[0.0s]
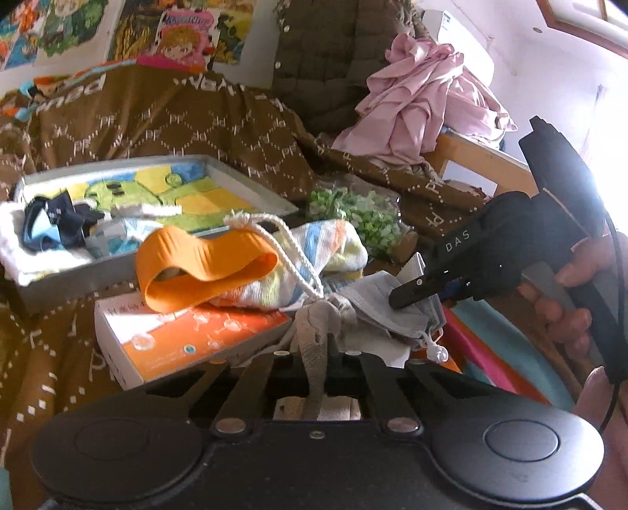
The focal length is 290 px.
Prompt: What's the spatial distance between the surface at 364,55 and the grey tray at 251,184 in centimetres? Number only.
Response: 56.7

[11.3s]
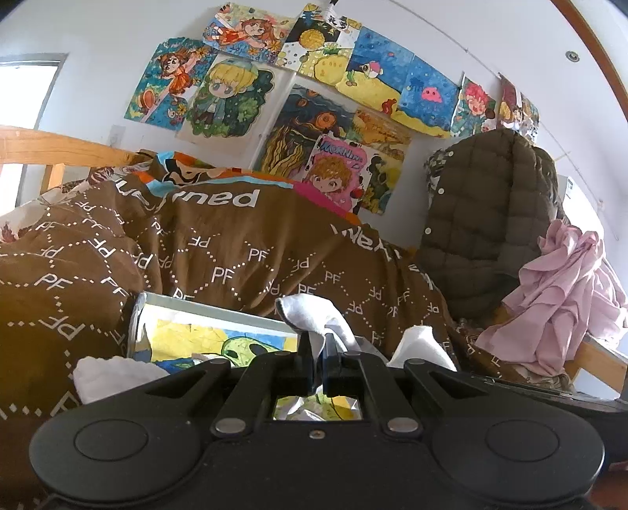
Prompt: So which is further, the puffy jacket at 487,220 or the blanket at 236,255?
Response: puffy jacket

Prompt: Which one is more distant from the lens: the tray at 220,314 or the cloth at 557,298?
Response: cloth

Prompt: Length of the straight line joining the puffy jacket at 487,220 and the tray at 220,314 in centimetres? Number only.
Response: 76.5

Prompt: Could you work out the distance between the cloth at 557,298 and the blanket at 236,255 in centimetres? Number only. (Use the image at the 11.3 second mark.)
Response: 65.6

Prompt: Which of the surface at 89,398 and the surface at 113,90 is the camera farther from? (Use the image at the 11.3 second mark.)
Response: surface at 113,90

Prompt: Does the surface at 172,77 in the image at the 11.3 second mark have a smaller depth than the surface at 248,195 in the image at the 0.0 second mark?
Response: No.

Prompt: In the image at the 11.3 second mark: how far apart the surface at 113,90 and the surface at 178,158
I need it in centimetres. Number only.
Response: 49.6

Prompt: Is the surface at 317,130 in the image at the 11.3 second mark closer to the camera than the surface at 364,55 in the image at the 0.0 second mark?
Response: No.

